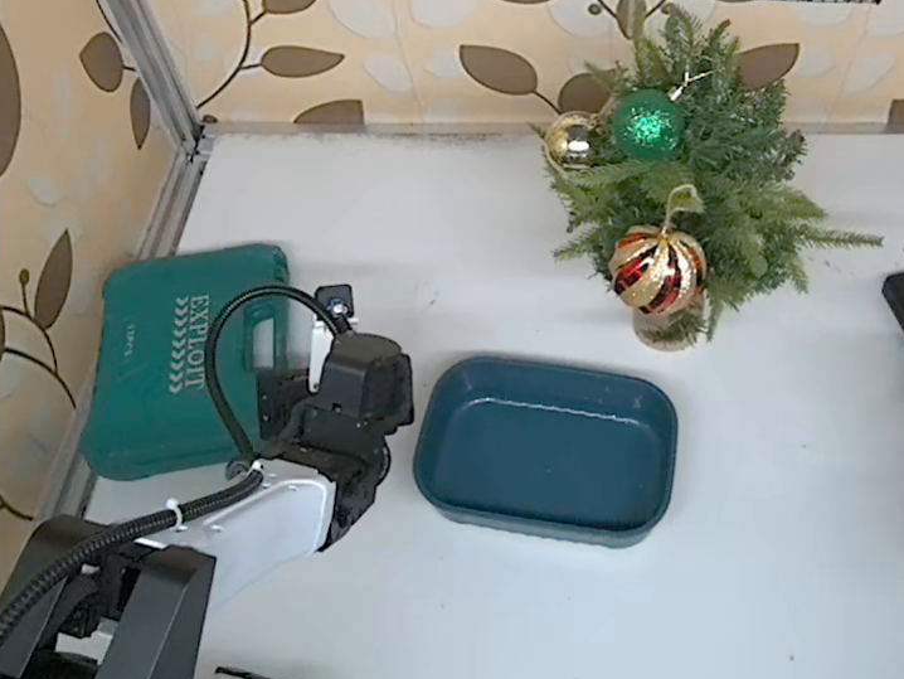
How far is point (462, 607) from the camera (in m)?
1.210
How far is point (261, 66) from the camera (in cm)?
120.6
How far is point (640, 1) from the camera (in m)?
1.125
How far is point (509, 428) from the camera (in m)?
0.954
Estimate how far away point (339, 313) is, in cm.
80.1
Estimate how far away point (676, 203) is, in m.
0.685
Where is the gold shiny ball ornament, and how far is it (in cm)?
(573, 141), 79.8 cm
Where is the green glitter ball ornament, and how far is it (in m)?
(650, 125), 0.718 m
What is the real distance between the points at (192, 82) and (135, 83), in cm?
7.6
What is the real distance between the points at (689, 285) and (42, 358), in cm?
69.8
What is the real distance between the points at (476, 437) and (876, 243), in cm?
44.1
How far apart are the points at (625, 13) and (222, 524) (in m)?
0.791
